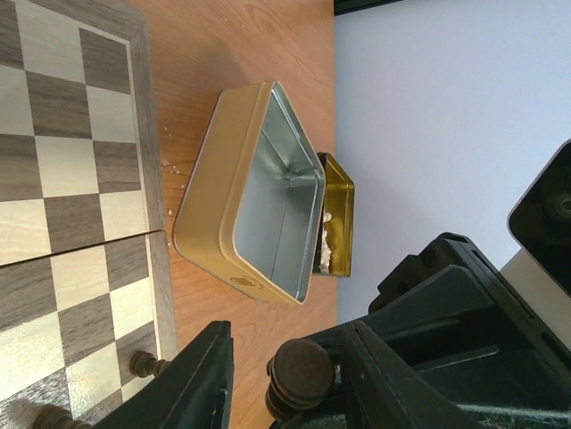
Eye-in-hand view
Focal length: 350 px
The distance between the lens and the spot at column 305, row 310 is 562 millimeters.
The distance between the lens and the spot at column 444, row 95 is 695 millimeters.
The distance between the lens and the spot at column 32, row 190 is 163 millimeters.
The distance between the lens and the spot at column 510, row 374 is 100 millimeters.
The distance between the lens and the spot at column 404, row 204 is 731 millimeters.
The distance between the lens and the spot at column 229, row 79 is 362 millimeters.
